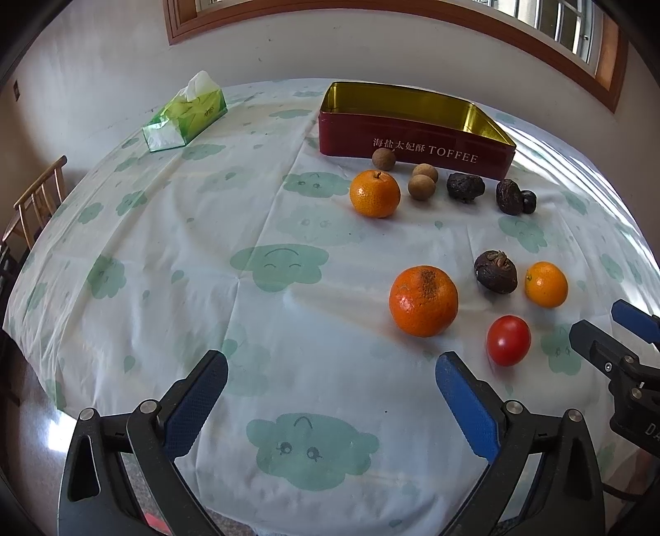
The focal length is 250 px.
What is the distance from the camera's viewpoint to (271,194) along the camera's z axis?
22.1cm

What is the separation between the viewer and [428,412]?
120 millimetres

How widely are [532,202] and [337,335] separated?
25.2 cm

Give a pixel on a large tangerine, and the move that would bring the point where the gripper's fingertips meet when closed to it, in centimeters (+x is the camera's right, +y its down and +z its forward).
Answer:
(423, 300), offset (4.9, -2.3, -0.4)

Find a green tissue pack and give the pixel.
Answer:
[185,115]

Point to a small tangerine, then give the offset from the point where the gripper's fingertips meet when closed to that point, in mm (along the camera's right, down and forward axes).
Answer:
(374, 193), offset (32, -98, 49)

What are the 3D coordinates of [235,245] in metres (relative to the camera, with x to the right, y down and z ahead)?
(-0.075, -0.026, 0.187)

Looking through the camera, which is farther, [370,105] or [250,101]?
[250,101]

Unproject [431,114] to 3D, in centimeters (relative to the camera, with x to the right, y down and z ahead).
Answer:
(16.8, -27.6, 33.8)

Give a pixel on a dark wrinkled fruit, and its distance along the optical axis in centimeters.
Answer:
(495, 271), 15.1 centimeters

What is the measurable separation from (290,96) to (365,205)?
1.303 feet

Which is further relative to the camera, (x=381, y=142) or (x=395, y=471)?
(x=381, y=142)

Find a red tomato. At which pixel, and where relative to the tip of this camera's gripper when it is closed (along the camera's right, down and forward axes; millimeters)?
[508,339], offset (103, 1, -12)

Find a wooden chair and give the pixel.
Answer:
(37, 202)

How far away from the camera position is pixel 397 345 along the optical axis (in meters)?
0.143

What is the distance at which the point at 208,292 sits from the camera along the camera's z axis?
0.538 ft

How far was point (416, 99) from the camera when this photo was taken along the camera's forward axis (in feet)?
1.055

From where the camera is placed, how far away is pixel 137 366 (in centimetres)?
13.1

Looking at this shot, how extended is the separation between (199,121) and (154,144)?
91 millimetres

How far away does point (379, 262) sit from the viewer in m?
0.177

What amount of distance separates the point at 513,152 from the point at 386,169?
16.4 centimetres

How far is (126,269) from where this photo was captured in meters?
0.177

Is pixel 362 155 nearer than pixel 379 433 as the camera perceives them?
No
